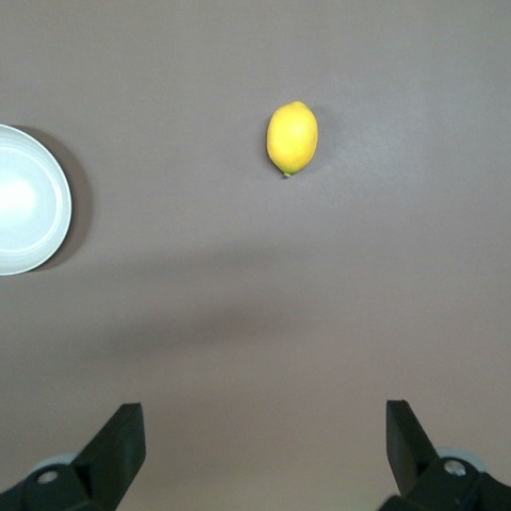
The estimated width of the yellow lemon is six centimetres.
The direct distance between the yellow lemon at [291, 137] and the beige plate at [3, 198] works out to thirty-nine centimetres.
